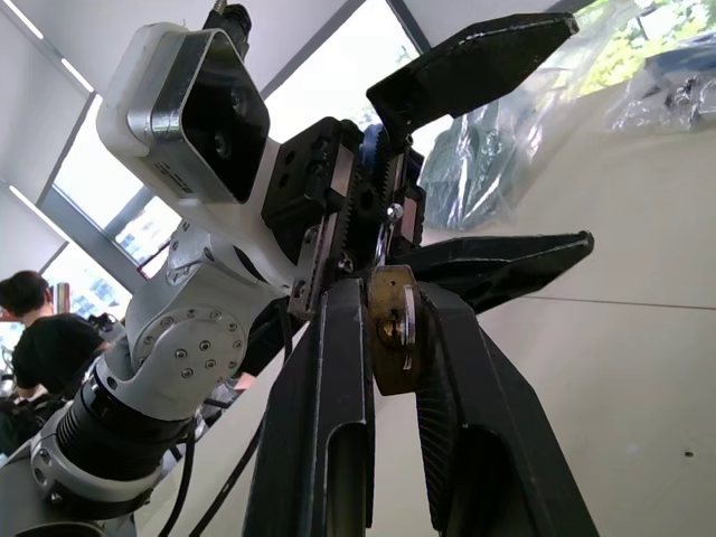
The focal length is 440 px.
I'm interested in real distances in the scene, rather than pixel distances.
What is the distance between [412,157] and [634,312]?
179mm

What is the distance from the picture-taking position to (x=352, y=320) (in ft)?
0.245

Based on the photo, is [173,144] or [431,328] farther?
[173,144]

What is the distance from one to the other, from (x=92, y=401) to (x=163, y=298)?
2.47 inches

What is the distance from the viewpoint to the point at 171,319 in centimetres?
19.5

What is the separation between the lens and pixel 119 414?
8.08 inches

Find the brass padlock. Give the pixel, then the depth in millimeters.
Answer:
[393, 324], 86 millimeters

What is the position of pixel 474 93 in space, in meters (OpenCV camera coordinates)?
(0.041, -0.058, 0.147)

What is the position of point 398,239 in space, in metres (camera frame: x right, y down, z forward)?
(0.017, -0.010, 0.158)

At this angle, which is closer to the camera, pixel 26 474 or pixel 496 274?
pixel 496 274

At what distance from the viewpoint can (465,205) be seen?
1.588 ft

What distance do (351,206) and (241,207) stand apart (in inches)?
1.41

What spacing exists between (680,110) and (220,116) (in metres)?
0.401

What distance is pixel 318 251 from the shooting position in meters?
0.134

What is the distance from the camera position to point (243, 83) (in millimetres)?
137

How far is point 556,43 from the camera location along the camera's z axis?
127mm

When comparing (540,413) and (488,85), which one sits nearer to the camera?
(540,413)

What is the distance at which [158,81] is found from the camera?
0.115 metres
